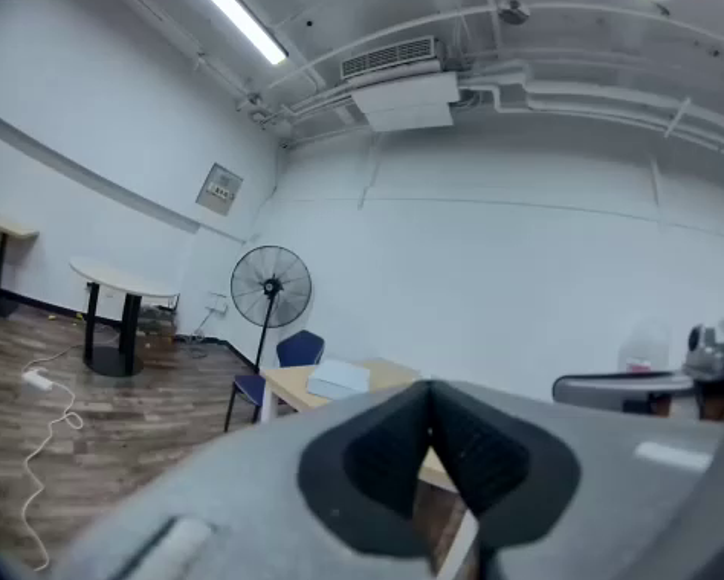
From the viewpoint of this photo, the surface at <604, 153> is 0.96 m away.
From the lens, the surface at <538, 142> is about 1.31 m away.
Weighing the surface at <588, 316> against the surface at <356, 110> for camera distance, the nearer is the surface at <588, 316>.
The distance between the camera and the surface at <373, 132> comes out to 2.37 m.
The surface at <535, 182> and the surface at <373, 132> sit about 1.92 m from each other.
